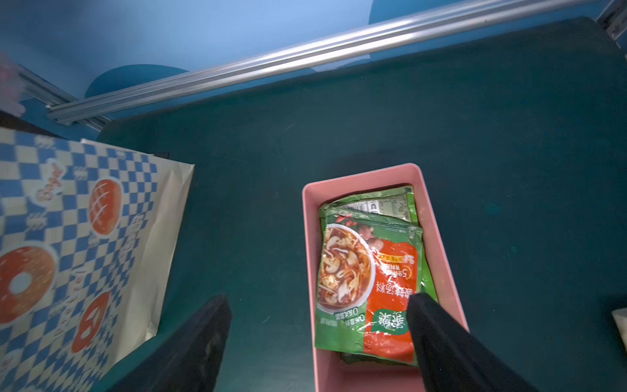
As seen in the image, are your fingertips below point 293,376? No.
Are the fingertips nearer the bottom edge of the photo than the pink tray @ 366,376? No.
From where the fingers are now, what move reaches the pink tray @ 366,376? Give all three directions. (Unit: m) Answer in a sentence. Shift 0.062 m right, 0.229 m down and 0.087 m forward.
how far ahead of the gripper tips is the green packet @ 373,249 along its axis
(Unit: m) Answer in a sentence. That'd be 0.163 m.
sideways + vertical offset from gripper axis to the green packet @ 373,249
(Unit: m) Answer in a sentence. To line the gripper up with the green packet @ 373,249 in its own frame, it should move 0.073 m right and 0.105 m down.
